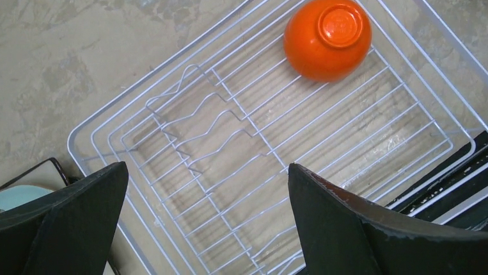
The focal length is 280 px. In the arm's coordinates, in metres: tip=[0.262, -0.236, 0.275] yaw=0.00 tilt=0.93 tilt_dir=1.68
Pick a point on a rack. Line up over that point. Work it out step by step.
Rack: pixel (233, 134)
Spot straight below the gripper: (238, 154)
Error right in the image ≈ -0.007 m
Error up in the image ≈ 0.030 m
Image right, in the arm's axes = (cos(yaw), sin(yaw)) = (cos(0.00), sin(0.00)) = (1.000, 0.000)
Image up, in the arm's axes = (-sin(yaw), cos(yaw)) = (0.000, 1.000)
Move = error right × image right + error up × image up = -0.007 × (1.000, 0.000) + 0.030 × (0.000, 1.000) = (-0.007, 0.030) m
New position = tip + move = (0.262, -0.236) + (-0.007, 0.030) = (0.255, -0.206) m
Length of the move = √((-0.007)² + 0.030²) = 0.031 m
Already lined up (within 0.02 m)? 0.031 ≥ 0.02, so no
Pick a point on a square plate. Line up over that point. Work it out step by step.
Square plate: pixel (51, 166)
Spot straight below the gripper: (238, 154)
Error right in the image ≈ -0.275 m
Error up in the image ≈ -0.022 m
Image right, in the arm's axes = (cos(yaw), sin(yaw)) = (cos(0.00), sin(0.00)) = (1.000, 0.000)
Image up, in the arm's axes = (-sin(yaw), cos(yaw)) = (0.000, 1.000)
Move = error right × image right + error up × image up = -0.275 × (1.000, 0.000) + (-0.022) × (0.000, 1.000) = (-0.275, -0.022) m
New position = tip + move = (0.262, -0.236) + (-0.275, -0.022) = (-0.013, -0.258) m
Length of the move = √((-0.275)² + (-0.022)²) = 0.276 m
Already lined up (within 0.02 m)? 0.276 ≥ 0.02, so no
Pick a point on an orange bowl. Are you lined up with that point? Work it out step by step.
Orange bowl: pixel (327, 37)
Spot straight below the gripper: (238, 154)
Error right in the image ≈ 0.107 m
Error up in the image ≈ 0.138 m
Image right, in the arm's axes = (cos(yaw), sin(yaw)) = (cos(0.00), sin(0.00)) = (1.000, 0.000)
Image up, in the arm's axes = (-sin(yaw), cos(yaw)) = (0.000, 1.000)
Move = error right × image right + error up × image up = 0.107 × (1.000, 0.000) + 0.138 × (0.000, 1.000) = (0.107, 0.138) m
New position = tip + move = (0.262, -0.236) + (0.107, 0.138) = (0.369, -0.098) m
Length of the move = √(0.107² + 0.138²) = 0.175 m
Lined up (within 0.02 m)? 0.175 ≥ 0.02, so no
